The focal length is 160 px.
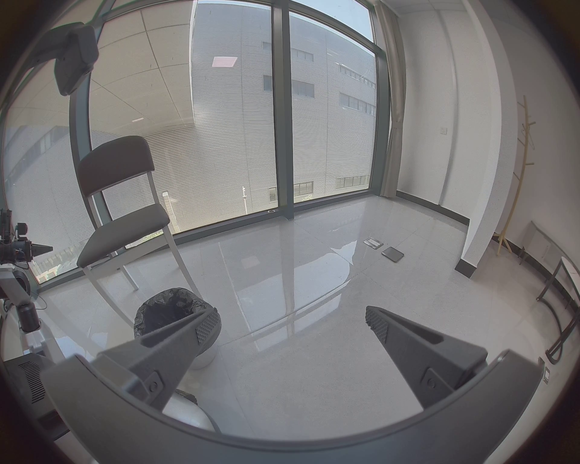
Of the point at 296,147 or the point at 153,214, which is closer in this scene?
the point at 153,214

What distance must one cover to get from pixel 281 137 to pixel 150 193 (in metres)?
1.083

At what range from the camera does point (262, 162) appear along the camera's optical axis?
1254mm

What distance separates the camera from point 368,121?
1617 mm

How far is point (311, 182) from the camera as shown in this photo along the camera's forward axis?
1589mm

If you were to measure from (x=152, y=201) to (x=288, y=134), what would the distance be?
115.2 centimetres

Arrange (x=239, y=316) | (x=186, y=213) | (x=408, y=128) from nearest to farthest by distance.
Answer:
(x=239, y=316) → (x=186, y=213) → (x=408, y=128)

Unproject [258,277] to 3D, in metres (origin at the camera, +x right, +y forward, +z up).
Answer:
(-0.171, 0.821, -0.245)

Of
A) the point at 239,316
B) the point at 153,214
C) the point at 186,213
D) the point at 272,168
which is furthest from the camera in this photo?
the point at 272,168

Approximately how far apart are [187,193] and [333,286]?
1194 millimetres

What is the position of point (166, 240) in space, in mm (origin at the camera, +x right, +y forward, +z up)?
(-444, 472, -28)

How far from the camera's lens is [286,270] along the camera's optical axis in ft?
2.856

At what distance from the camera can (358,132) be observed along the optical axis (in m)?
1.613

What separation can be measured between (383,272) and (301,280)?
481 millimetres

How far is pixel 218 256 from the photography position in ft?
3.207

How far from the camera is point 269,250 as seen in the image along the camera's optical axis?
103.7 cm

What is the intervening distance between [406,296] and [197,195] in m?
1.519

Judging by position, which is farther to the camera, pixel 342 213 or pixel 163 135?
pixel 342 213

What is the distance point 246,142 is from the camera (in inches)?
43.80

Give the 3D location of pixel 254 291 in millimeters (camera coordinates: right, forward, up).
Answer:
(-174, 743, -292)

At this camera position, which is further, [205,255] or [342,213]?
[342,213]

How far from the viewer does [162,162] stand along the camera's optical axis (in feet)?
2.814

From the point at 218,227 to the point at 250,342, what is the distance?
935mm
